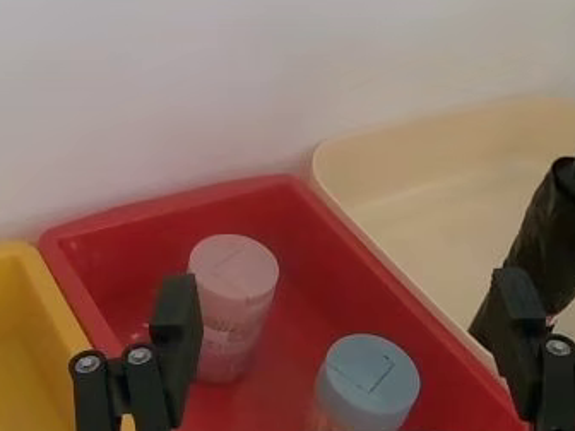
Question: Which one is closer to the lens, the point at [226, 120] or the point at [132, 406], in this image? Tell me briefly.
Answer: That's the point at [132, 406].

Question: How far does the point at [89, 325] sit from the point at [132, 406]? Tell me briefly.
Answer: It's about 0.214 metres.

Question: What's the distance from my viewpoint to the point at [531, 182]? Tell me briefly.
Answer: 0.709 metres or so.

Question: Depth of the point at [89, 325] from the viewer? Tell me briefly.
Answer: Around 0.349 metres.

